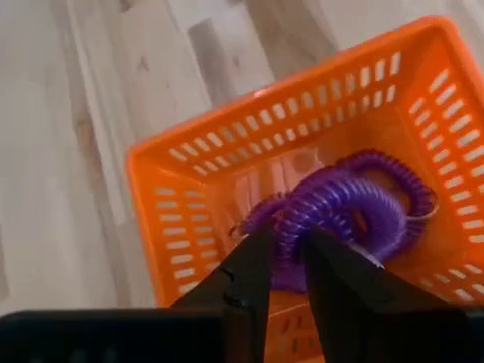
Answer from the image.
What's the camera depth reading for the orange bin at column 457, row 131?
The distance between the lens and the orange bin at column 457, row 131 is 14.2 centimeters.
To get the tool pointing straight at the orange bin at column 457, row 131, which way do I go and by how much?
The horizontal and vertical correction to target the orange bin at column 457, row 131 is 7.7 centimeters right and 2.7 centimeters up.
